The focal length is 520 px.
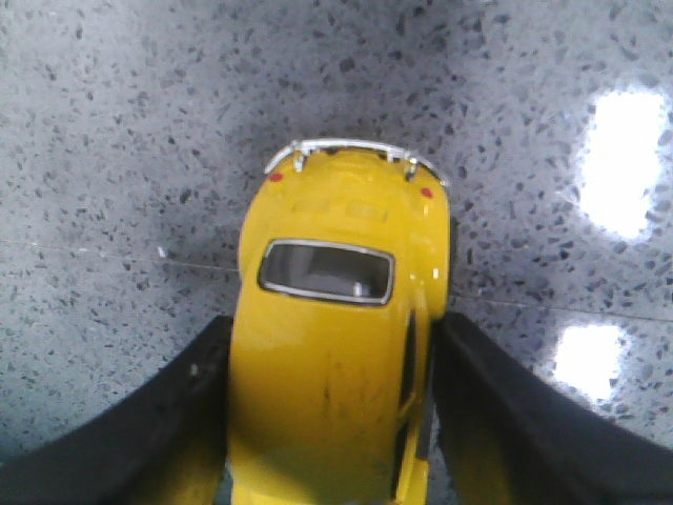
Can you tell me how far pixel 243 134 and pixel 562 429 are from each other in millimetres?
92

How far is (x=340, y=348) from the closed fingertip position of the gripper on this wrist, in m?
0.028

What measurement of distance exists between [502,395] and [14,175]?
13.9cm

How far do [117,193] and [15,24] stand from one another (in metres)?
0.050

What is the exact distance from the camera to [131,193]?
13.8 centimetres

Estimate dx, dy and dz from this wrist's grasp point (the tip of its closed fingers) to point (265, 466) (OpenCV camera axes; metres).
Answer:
(-0.013, 0.010, -0.021)

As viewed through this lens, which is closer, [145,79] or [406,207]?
[406,207]

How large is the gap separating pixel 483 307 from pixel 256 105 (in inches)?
2.81

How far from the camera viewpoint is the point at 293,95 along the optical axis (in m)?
0.120

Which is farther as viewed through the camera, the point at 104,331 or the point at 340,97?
the point at 104,331

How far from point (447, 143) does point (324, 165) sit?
0.028 metres

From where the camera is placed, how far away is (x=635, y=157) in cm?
10.6

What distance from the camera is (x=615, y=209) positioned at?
0.357 feet

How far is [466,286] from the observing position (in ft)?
0.396

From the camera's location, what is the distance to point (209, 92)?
125 millimetres

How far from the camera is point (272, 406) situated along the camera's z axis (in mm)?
93

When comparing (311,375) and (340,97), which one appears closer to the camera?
(311,375)

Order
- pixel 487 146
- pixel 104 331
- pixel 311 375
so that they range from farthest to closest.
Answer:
pixel 104 331, pixel 487 146, pixel 311 375

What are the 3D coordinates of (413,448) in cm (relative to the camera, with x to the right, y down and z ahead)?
(1.5, 4.2, 10.2)

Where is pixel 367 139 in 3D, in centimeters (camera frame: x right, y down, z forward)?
(0.7, -2.1, 11.8)

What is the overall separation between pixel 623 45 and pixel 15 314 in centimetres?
17.3

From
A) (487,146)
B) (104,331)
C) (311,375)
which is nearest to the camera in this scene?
(311,375)

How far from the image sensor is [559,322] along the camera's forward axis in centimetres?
11.7

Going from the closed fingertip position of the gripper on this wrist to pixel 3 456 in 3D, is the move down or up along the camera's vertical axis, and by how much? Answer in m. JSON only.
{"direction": "down", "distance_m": 0.042}

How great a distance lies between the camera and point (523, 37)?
4.16 inches

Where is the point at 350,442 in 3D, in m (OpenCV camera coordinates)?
(0.002, 0.037, 0.093)

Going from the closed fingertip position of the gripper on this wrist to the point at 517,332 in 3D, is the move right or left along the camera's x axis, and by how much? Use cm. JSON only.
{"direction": "right", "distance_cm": 4.2}
